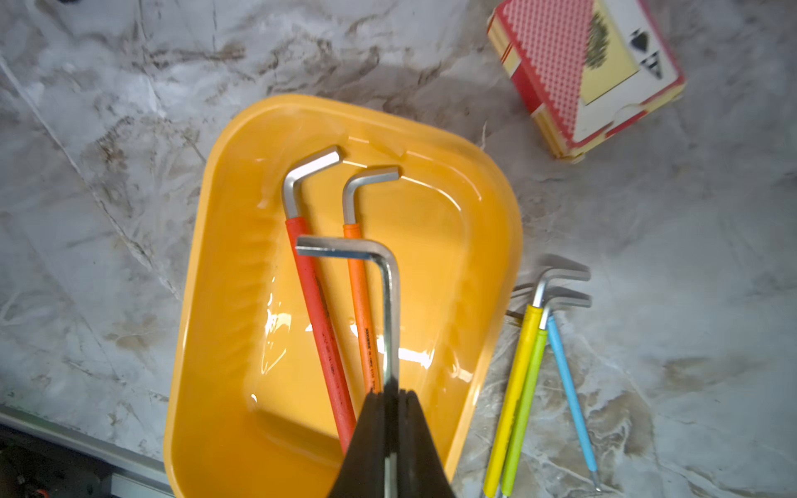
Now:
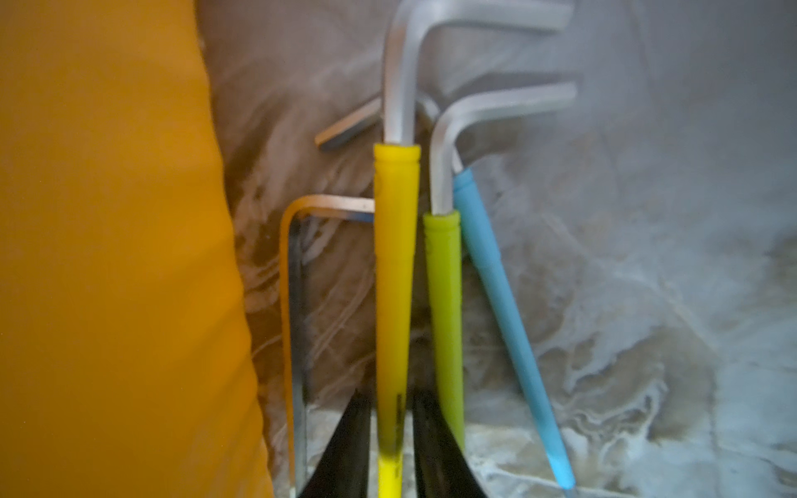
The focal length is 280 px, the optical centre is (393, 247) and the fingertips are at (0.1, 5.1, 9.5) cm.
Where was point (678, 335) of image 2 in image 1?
[633, 396]
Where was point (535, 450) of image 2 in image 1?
[568, 451]
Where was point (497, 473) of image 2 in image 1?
[548, 463]
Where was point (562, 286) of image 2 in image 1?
[584, 365]
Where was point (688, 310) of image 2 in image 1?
[636, 385]
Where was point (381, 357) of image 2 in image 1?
[510, 382]
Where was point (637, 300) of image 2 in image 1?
[615, 376]
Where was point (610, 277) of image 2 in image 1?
[604, 365]
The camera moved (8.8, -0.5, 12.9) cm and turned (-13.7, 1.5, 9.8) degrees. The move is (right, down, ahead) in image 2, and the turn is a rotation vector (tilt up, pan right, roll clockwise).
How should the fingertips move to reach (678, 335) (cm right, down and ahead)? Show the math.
Match in image 1: (633, 396)
Lens distortion: small, but non-square pixels can throw off triangulation
Depth ≈ 8.0 cm
Right of the camera ≈ 8.2 cm
Down from the camera ≈ 2.3 cm
From the fingertips = (right, down, depth) - fingertips = (8.2, 2.3, 8.0) - (0.1, 5.1, 9.5) = (8.1, -2.8, -1.5) cm
Is that point where the fingertips would close? no
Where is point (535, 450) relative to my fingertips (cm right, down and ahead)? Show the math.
Match in image 1: (568, 451)
Lens distortion: small, but non-square pixels can throw off triangulation
Depth ≈ 9.9 cm
Right of the camera ≈ 5.1 cm
Down from the camera ≈ 6.8 cm
From the fingertips = (right, down, depth) - fingertips = (5.1, 6.8, 9.9) - (0.1, 5.1, 9.5) = (5.0, 1.7, 0.4) cm
Is that point where the fingertips would close? no
